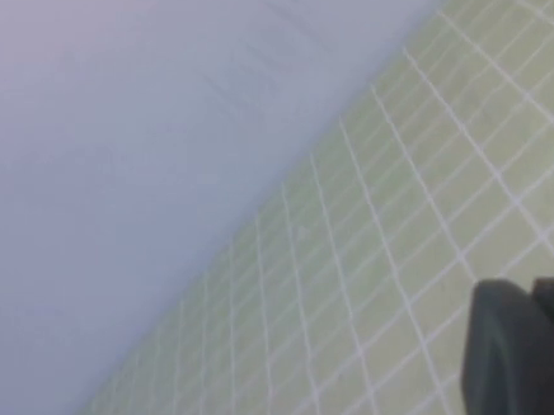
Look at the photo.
From the lens, the spot at pixel (165, 310) is about 93cm away.
From the viewpoint of this photo, the spot at pixel (519, 300) is 11cm away.
Relative to the camera, the spot at pixel (423, 213) sits at a depth of 59cm.
Between the spot at pixel (160, 119) and the spot at pixel (436, 102), the one more in the foreground is the spot at pixel (436, 102).
The range from the camera to the spot at pixel (371, 263) is 62cm.
